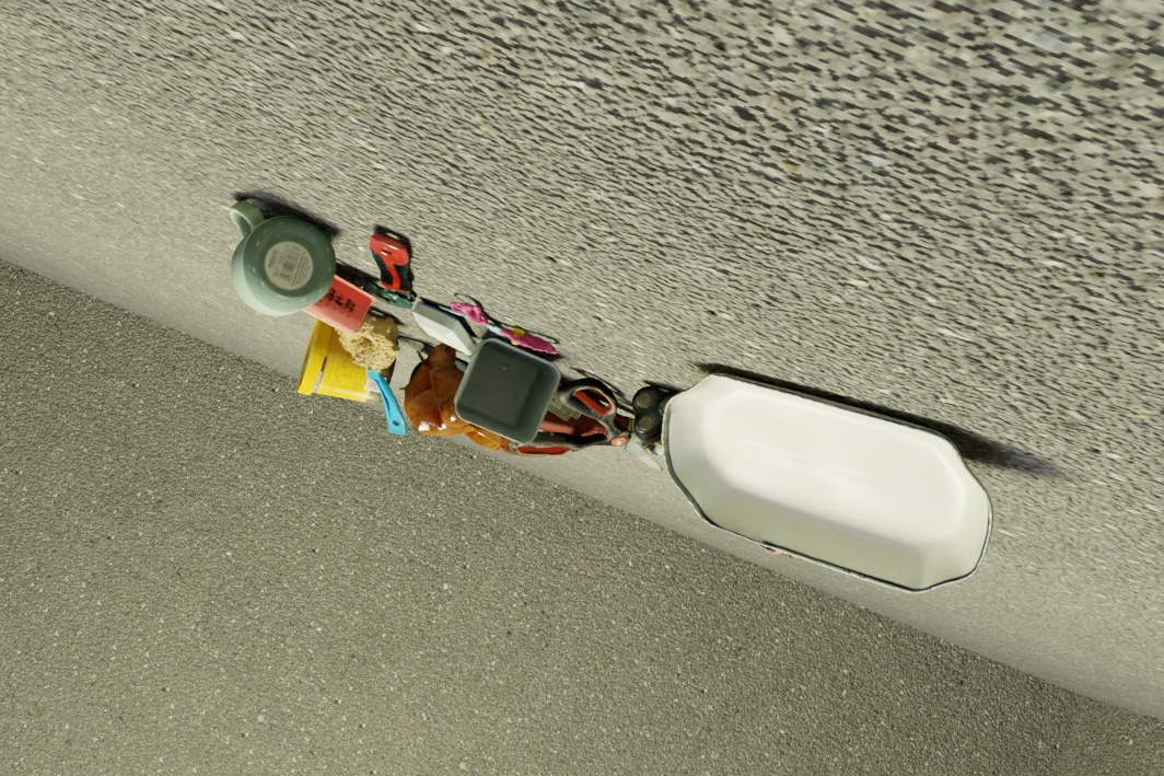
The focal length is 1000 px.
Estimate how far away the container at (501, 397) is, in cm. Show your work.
Opposite edges: (464, 371), (547, 408)
Actual span parallel to the image plane ≈ 9.7 cm
Span in the image = √((547 - 464)² + (408 - 371)²) = 91 px
Depth = focal length × actual span / span in the image = 1000 × 9.7 / 91 = 106.6 cm
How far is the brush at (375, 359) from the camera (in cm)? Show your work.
Opposite edges: (341, 329), (401, 435)
Actual span parallel to the image plane ≈ 15.7 cm
Span in the image = √((401 - 341)² + (435 - 329)²) = 122 px
Depth = focal length × actual span / span in the image = 1000 × 15.7 / 122 = 128.7 cm
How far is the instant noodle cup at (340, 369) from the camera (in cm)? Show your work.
Opposite edges: (297, 389), (377, 389)
Actual span parallel to the image plane ≈ 11.0 cm
Span in the image = 377 - 297 = 80 px
Depth = focal length × actual span / span in the image = 1000 × 11.0 / 80 = 137.5 cm
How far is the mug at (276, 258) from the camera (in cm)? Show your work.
Opposite edges: (282, 214), (282, 316)
Actual span parallel to the image plane ≈ 9.1 cm
Span in the image = 316 - 214 = 102 px
Depth = focal length × actual span / span in the image = 1000 × 9.1 / 102 = 89.2 cm
